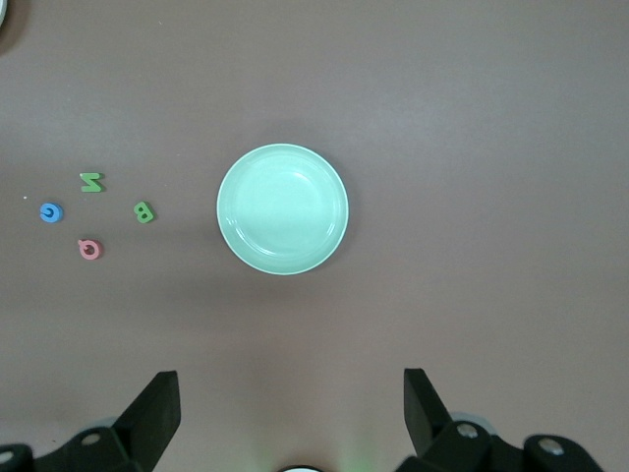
Query: Determine whether the round light green plastic plate at pixel [282, 208] is wider than 4 inches. Reply YES or NO.
Result: YES
